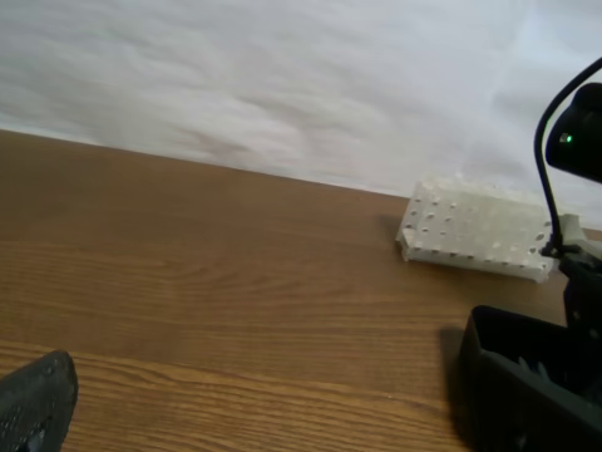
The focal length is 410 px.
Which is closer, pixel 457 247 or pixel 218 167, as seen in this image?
pixel 457 247

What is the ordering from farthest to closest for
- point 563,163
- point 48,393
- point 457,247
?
point 457,247, point 563,163, point 48,393

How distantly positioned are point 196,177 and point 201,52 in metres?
0.173

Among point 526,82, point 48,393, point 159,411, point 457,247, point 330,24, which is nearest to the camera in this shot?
point 48,393

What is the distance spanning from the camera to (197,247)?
0.430 m

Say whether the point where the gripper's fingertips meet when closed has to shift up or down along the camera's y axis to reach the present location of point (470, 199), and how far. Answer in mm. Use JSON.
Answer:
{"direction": "up", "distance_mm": 66}

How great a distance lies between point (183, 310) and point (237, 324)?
0.049 metres

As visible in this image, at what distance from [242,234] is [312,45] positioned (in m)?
0.278

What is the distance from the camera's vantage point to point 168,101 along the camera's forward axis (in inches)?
22.92

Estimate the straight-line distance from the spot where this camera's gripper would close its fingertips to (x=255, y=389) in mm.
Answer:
216

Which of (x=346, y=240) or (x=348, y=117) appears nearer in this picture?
(x=346, y=240)

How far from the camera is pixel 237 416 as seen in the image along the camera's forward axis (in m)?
0.273

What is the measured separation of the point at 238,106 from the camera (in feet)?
1.929

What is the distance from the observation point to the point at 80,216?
0.436 m

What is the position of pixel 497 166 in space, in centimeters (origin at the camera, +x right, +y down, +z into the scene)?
(29.8, -9.1, 64.0)

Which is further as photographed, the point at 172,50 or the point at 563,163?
the point at 172,50

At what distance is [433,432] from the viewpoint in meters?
0.297

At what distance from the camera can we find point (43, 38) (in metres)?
0.536

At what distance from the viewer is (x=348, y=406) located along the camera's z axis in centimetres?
30.0

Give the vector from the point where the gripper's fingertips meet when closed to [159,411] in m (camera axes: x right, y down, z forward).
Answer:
(-0.087, 0.087, 0.166)

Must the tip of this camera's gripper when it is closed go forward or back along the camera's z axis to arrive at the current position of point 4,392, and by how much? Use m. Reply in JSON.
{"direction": "back", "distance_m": 0.025}

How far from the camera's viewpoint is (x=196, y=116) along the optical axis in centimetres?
59.3

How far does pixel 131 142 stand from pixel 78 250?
27.5cm

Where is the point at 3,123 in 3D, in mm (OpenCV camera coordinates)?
(-461, -159, 592)

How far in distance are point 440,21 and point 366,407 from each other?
48.6 centimetres

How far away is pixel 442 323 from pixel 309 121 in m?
0.340

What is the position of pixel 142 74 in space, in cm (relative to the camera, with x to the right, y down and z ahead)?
(-22.7, -21.6, 56.4)
